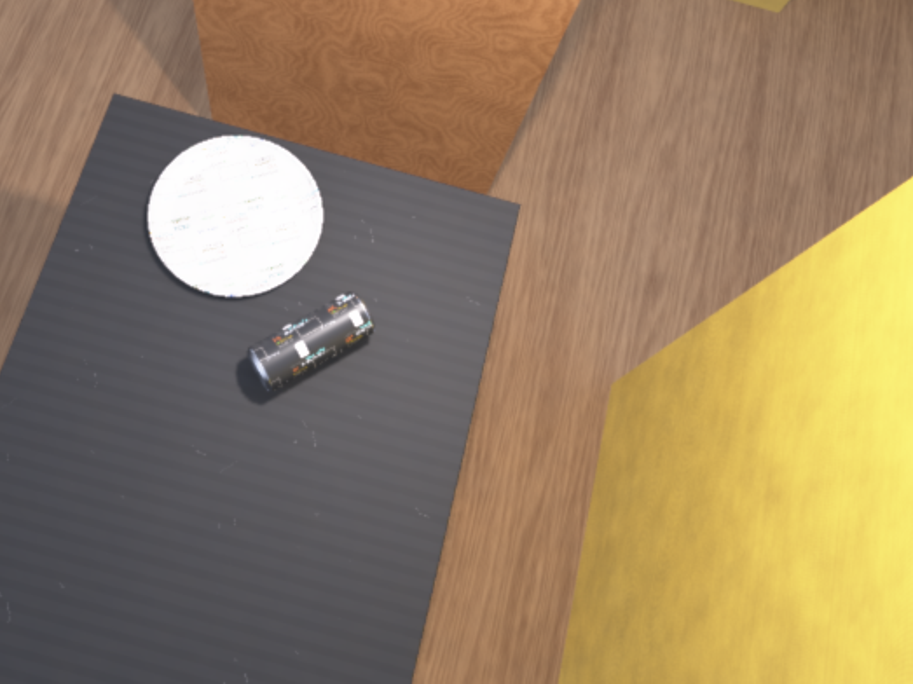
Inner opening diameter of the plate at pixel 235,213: 19.0 cm
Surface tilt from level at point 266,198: 0°
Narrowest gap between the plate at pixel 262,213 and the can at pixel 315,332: 5.1 cm
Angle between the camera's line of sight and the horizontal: 72°
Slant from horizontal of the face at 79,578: 0°
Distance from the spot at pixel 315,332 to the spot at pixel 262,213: 17.4 cm
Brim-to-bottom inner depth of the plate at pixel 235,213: 1.2 cm
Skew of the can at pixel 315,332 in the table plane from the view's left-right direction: 33°
